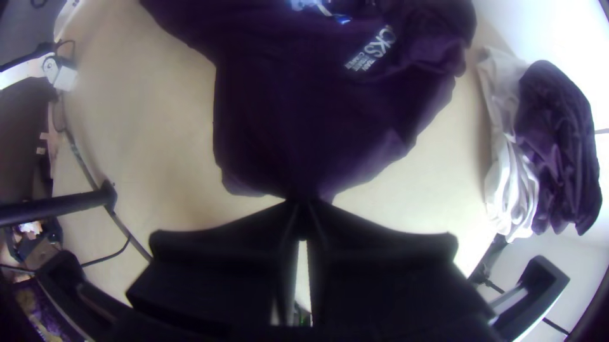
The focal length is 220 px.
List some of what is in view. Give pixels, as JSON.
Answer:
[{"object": "t-shirt", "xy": [304, 121]}]

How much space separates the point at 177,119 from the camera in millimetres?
268

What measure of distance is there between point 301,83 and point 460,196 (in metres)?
0.291

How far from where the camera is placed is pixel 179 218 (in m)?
0.261

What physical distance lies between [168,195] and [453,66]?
17.47 inches

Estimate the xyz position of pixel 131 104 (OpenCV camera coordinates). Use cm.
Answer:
(-28.4, -6.6, 26.8)

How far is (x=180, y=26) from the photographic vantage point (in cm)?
26.1

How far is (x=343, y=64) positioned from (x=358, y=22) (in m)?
0.072

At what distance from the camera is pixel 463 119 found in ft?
0.892

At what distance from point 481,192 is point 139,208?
0.556m

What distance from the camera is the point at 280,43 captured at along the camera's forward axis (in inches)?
10.79

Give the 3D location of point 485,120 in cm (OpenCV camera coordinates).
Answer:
(30.4, -4.1, 27.2)

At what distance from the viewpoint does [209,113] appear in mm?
269

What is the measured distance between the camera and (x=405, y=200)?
0.873ft

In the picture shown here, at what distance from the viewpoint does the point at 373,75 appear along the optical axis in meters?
0.260
